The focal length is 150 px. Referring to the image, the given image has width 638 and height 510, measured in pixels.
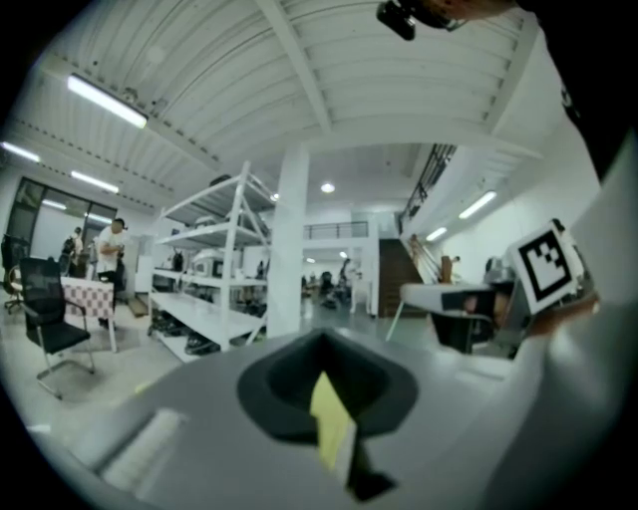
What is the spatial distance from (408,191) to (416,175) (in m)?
0.80

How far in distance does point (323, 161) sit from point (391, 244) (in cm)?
420.6

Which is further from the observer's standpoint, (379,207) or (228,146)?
(379,207)

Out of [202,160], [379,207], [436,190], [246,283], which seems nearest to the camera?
[246,283]

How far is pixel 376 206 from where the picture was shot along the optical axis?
6.82 metres

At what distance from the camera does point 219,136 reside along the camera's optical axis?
4.895ft

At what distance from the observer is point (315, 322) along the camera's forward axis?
2.46 metres

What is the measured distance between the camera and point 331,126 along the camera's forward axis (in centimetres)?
136.8

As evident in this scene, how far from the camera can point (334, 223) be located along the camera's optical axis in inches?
277.09

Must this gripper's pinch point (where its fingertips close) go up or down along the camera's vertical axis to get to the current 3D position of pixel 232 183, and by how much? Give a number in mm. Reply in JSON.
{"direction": "up", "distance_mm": 651}

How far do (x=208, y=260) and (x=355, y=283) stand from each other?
9.912 ft

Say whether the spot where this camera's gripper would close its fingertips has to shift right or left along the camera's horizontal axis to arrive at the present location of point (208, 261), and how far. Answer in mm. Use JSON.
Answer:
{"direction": "left", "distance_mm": 930}

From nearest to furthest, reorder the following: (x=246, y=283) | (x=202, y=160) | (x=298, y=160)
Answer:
(x=246, y=283) → (x=298, y=160) → (x=202, y=160)

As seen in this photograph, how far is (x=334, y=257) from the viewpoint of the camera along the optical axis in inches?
282.79

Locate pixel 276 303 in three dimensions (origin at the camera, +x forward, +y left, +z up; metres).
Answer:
(1.249, 0.378, -0.425)

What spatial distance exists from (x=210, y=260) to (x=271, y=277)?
0.54 m

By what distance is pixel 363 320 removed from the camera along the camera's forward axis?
2.59m

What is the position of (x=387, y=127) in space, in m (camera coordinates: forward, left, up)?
(1.266, -0.735, 1.401)

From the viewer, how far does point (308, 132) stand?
149.9 centimetres

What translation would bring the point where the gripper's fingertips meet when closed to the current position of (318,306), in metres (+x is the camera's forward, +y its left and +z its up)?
(3.797, 0.047, -1.335)

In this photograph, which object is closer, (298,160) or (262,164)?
(298,160)

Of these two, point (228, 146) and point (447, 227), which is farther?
point (447, 227)

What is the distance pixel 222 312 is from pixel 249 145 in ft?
7.09

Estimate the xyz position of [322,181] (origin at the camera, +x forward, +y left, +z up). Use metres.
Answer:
(6.587, -0.117, 3.410)

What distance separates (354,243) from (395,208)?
104.74 inches

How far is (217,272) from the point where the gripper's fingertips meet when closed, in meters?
1.37

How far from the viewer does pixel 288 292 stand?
1.27 m
